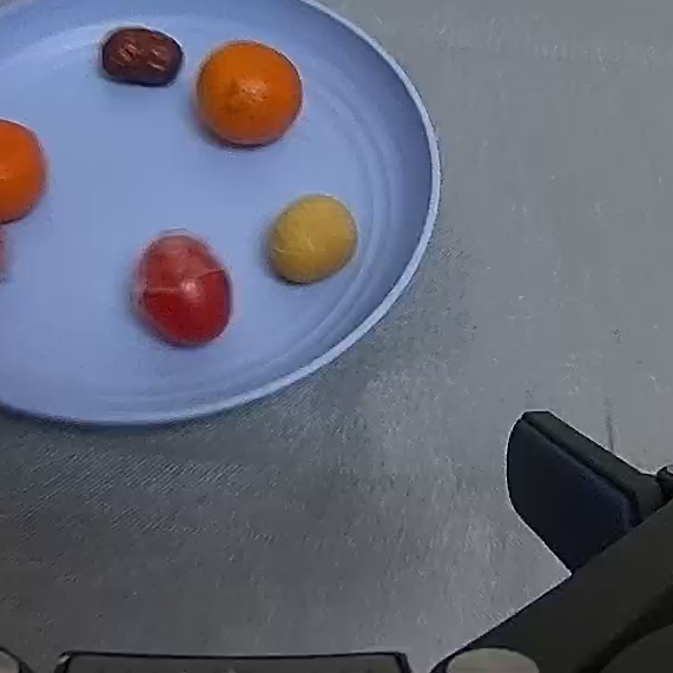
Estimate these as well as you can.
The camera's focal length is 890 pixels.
Question: For someone facing the lens head-on, which arm, right or left, could reach the red fruit near (180, 288) without crossing their body? Answer in JSON.
Answer: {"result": "right"}

Question: In this photo, which way should my eyes move to go from the small yellow fruit near (311, 239) to the red fruit near (180, 288), left or right? Answer in JSON.
Answer: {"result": "left"}

Question: Panning which way, right or left, would be sensible if you want the blue plate near (55, 341) centred in the shot? Answer in JSON.
Answer: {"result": "left"}

